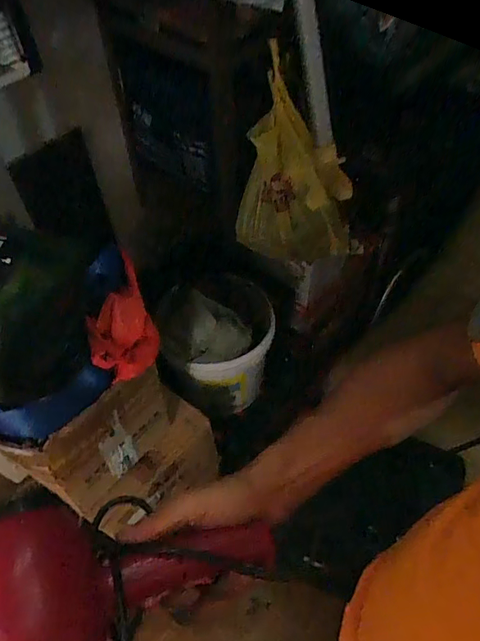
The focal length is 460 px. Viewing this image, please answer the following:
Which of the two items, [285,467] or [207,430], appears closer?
[285,467]

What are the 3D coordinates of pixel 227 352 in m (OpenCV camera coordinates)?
(-0.027, 0.068, 1.004)

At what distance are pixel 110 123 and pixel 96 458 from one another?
24.77 inches

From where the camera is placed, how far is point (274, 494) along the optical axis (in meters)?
0.406

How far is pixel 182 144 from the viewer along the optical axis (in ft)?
3.246

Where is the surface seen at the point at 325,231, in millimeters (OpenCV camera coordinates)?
(185, -192, 1002)

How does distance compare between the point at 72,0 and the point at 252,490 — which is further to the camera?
the point at 72,0

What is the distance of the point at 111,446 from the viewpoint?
31.51 inches

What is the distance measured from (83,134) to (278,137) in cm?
38.7

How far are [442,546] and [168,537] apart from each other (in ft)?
0.787

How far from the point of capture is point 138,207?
1273 millimetres

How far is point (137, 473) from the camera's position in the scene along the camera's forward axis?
94.7 centimetres

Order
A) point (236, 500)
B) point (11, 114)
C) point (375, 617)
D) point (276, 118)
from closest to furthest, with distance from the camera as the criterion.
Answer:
1. point (236, 500)
2. point (375, 617)
3. point (11, 114)
4. point (276, 118)

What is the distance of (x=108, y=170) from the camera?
106.4cm

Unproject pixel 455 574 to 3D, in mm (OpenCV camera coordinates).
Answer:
(174, 204, 374)

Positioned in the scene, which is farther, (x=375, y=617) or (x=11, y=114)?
(x=11, y=114)

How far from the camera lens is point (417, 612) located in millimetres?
425

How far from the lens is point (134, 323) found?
0.730 meters

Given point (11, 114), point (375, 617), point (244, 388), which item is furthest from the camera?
point (244, 388)

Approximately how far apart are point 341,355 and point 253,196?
2.528ft

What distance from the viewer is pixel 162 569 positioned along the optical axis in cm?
35.7

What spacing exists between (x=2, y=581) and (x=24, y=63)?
0.612 metres

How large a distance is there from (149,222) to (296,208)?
1.875 ft
